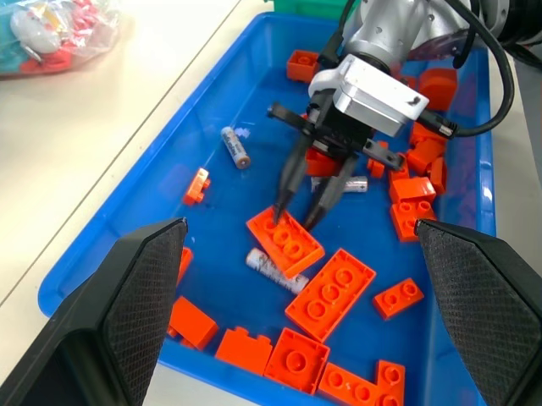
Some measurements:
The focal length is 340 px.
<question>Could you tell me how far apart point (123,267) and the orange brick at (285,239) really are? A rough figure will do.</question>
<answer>Approx. 180 mm.</answer>
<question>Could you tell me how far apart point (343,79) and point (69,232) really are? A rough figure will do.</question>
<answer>Approx. 245 mm.</answer>
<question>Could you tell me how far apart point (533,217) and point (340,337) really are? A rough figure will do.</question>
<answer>Approx. 193 mm.</answer>
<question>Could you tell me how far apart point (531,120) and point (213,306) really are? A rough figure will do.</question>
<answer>Approx. 359 mm.</answer>
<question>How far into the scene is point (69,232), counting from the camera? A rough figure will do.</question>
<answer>Approx. 277 mm.</answer>
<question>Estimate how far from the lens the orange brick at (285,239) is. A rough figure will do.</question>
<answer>Approx. 243 mm.</answer>
